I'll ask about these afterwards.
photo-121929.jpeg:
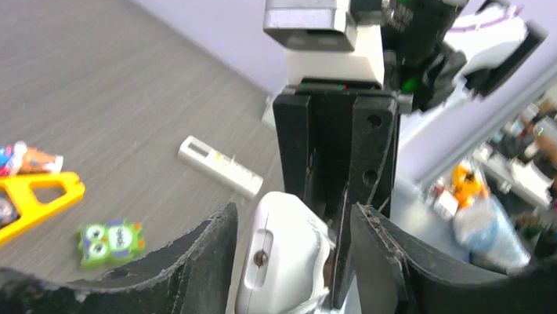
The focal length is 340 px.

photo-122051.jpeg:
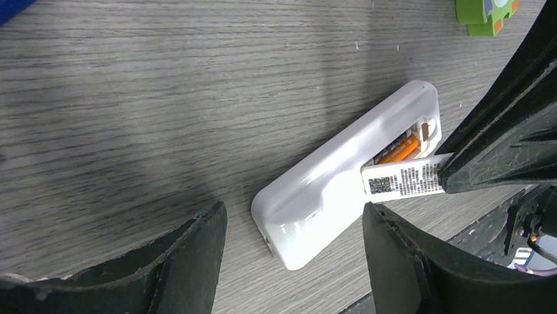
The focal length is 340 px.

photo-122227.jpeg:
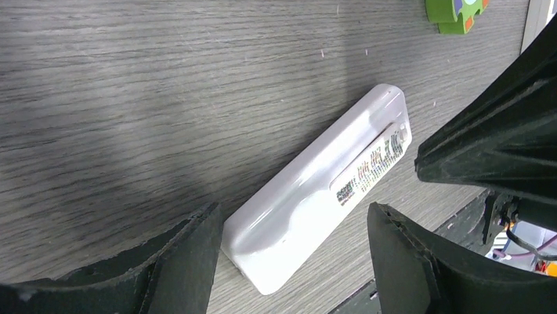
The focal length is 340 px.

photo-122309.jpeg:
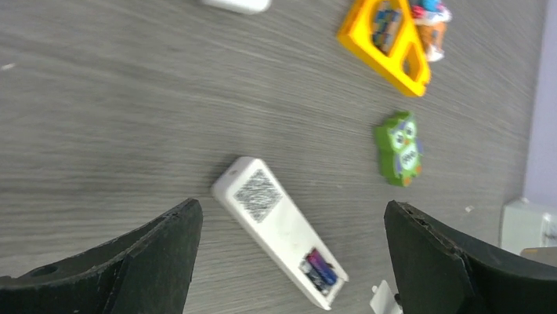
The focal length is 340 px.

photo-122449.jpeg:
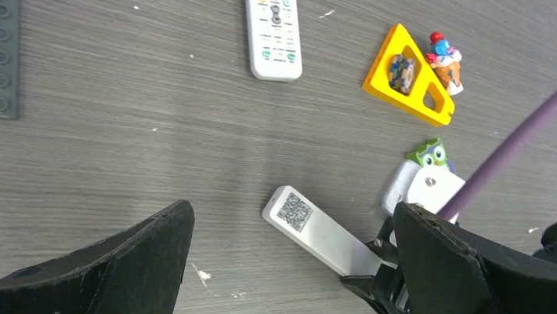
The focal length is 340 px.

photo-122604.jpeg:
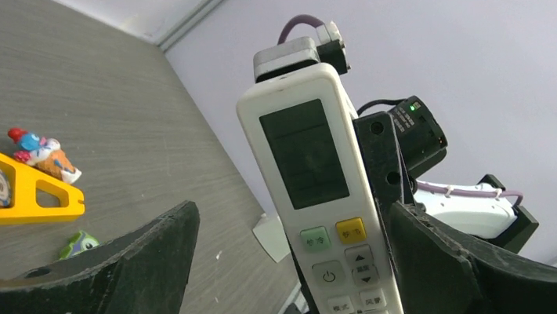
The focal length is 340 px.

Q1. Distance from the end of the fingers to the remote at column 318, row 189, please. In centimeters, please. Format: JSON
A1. {"value_cm": 3.3}

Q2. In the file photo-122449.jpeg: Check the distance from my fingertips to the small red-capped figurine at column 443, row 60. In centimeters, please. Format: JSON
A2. {"value_cm": 34.0}

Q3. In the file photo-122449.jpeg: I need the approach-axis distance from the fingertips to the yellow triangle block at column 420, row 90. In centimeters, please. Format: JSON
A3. {"value_cm": 24.7}

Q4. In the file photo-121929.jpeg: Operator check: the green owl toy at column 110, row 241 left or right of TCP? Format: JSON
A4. {"value": "left"}

